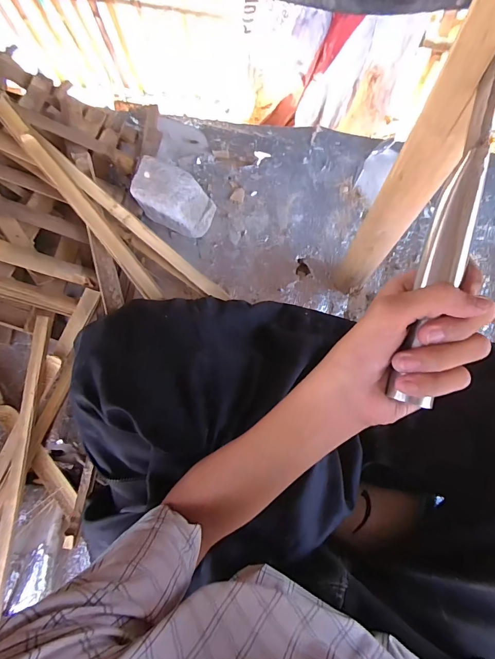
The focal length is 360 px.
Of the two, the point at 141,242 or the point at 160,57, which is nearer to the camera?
the point at 141,242

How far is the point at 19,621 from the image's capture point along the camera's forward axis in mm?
210

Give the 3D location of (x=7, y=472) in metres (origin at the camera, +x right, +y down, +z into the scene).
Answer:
(-0.380, 0.226, 0.570)

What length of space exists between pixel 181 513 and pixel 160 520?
0.030 meters

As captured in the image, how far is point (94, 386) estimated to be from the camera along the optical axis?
1.369ft

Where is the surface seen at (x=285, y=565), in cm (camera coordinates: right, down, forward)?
(4.6, 28.2, 43.0)

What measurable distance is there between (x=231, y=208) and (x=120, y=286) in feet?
0.944

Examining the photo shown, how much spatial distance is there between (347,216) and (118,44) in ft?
4.530

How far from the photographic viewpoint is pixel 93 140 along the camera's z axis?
748 millimetres

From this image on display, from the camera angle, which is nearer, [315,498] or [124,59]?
[315,498]

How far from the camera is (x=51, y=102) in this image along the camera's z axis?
73.9 cm

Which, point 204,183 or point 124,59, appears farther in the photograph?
point 124,59

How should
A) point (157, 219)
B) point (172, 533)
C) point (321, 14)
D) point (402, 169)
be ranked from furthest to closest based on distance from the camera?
1. point (321, 14)
2. point (157, 219)
3. point (402, 169)
4. point (172, 533)

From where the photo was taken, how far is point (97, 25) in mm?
1404

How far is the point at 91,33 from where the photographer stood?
56.83 inches

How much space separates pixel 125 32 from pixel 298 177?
3.949ft

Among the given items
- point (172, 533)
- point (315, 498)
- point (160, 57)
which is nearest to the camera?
point (172, 533)

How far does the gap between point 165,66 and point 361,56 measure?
0.859 metres

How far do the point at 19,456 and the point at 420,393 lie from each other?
60.0 centimetres

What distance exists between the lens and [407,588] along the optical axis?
416 mm

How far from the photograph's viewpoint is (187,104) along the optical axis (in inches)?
64.05

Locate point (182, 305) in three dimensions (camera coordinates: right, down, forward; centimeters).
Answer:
(-10.0, -3.7, 55.1)

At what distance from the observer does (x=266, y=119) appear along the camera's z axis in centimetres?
137.8
